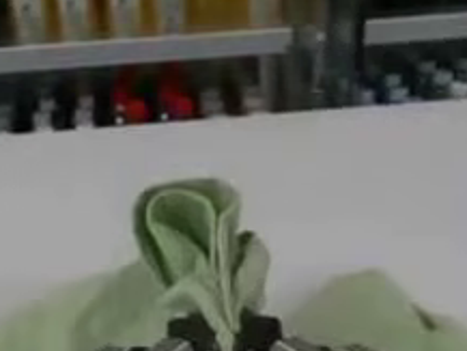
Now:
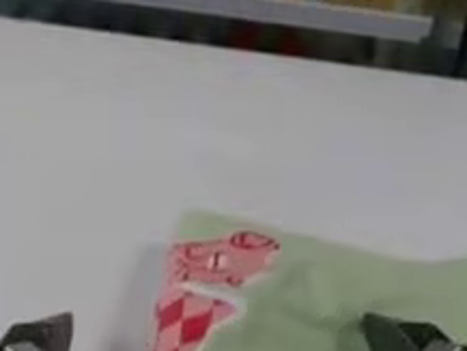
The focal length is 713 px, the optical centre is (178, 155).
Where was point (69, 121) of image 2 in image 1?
out of view
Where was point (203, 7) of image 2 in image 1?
[70, 62]
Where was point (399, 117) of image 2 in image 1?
[206, 172]
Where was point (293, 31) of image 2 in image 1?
[171, 61]
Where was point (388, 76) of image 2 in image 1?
[205, 125]
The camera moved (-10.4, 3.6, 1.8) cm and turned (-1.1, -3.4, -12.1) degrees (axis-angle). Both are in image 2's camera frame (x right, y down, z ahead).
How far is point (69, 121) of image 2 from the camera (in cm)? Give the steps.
In image 1: out of view, so can't triangulate
Depth by eye ≈ 41.6 cm
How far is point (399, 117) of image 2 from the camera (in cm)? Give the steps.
In image 1: (206, 172)
Lens distortion: small
With the camera's turn undone = (206, 172) rotated by (1.1, 3.4, 12.1) degrees = (245, 168)
Disparity in x = 245 - 399 = -154 px
Pixels from centre = 245 - 178 = 67 px
Depth = (focal length × move right - pixels from centre × move ahead) / disparity = (713 × (-10.4) - 67 × 1.8) / (-154) = (-7415.2 - 120.6) / (-154) = -7535.8 / (-154) = 48.9 cm
